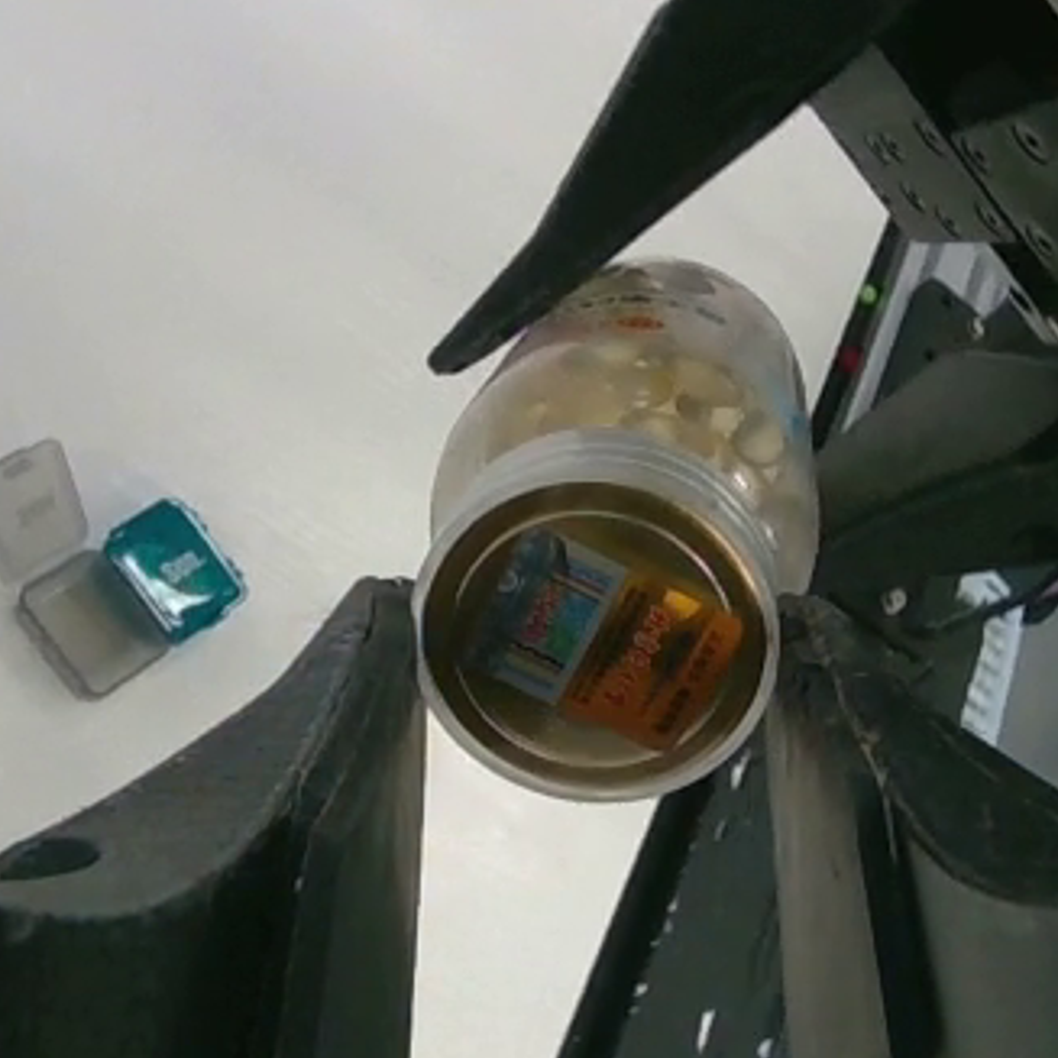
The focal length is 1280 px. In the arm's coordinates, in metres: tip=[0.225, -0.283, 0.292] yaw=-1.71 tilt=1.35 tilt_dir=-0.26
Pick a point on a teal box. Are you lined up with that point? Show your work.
Teal box: pixel (166, 561)
Spot straight below the gripper: (136, 872)
Error right in the picture ≈ -0.009 m, ignoring height (the point only appears right of the landing spot because of the viewpoint)
Error up in the picture ≈ 0.086 m
Picture right, in the arm's axes = (cos(yaw), sin(yaw)) = (cos(-1.71), sin(-1.71)) = (-0.139, -0.990)
Picture up, in the arm's axes = (-sin(yaw), cos(yaw)) = (0.990, -0.139)
Move = error right × picture right + error up × picture up = -0.009 × (-0.139, -0.990) + 0.086 × (0.990, -0.139) = (0.086, -0.003) m
New position = tip + move = (0.225, -0.283) + (0.086, -0.003) = (0.311, -0.286) m
Length of the move = √(0.086² + (-0.003)²) = 0.086 m
Lined up (within 0.02 m)? 0.086 ≥ 0.02, so no
